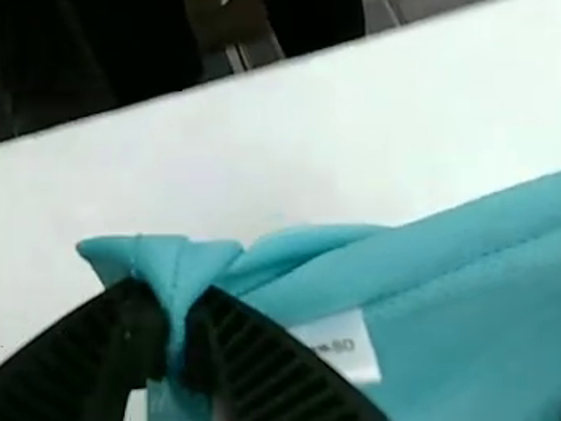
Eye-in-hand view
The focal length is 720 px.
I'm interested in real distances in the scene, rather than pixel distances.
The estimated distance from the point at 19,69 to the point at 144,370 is 1.551 m.
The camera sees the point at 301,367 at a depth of 0.107 m.
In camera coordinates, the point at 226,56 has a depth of 1.478 m.
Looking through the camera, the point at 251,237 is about 0.437 m away.
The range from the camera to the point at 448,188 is 0.442 m.
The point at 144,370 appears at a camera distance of 0.122 m.
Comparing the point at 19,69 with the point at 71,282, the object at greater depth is the point at 19,69.
